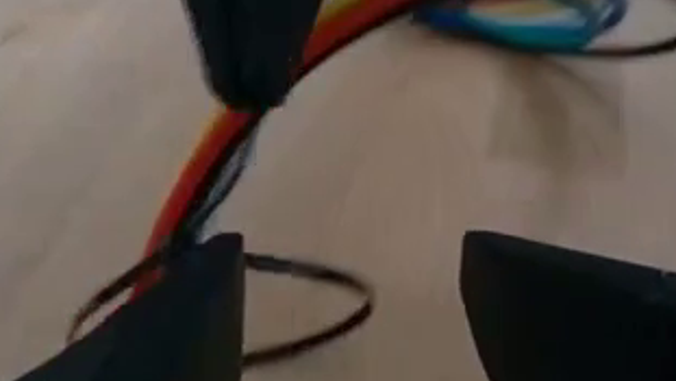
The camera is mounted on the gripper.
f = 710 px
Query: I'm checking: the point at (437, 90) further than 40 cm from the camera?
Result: No.
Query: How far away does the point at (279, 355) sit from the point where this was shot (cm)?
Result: Approx. 18.6 cm.
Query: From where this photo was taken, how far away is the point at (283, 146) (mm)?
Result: Approx. 246 mm.
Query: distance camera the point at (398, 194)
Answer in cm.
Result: Approx. 22.7 cm.
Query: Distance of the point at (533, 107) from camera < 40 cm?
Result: Yes.
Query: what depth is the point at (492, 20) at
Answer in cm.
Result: Approx. 28.4 cm.
